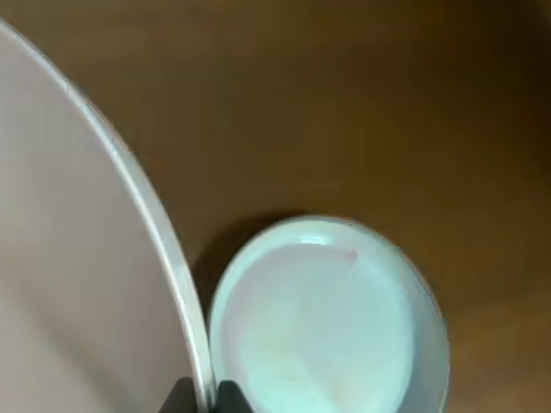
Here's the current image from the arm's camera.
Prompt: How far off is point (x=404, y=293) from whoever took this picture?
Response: 0.41 metres.

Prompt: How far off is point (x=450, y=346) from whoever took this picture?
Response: 0.41 metres.

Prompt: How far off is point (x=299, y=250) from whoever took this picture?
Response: 0.39 metres.

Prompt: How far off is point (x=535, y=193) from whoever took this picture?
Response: 0.51 metres.

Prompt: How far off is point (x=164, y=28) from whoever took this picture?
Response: 0.42 metres.

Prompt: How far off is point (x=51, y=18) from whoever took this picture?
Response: 0.38 metres.

